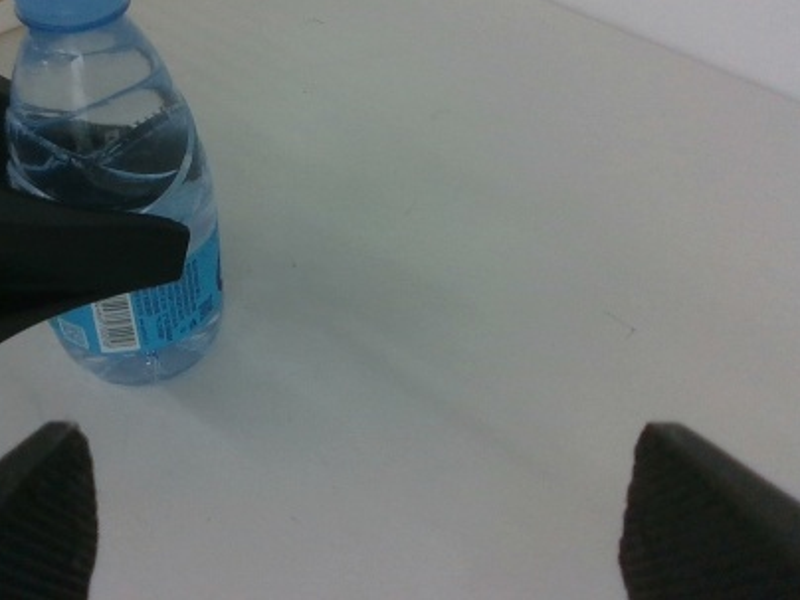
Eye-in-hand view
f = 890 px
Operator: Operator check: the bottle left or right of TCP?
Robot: I'm going with left.
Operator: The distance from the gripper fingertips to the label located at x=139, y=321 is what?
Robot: It measures 21.0 cm.
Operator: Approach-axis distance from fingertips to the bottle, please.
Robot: Roughly 16.3 cm ahead of the tips.
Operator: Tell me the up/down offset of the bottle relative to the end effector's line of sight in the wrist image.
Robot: Offset is 1.4 cm up.
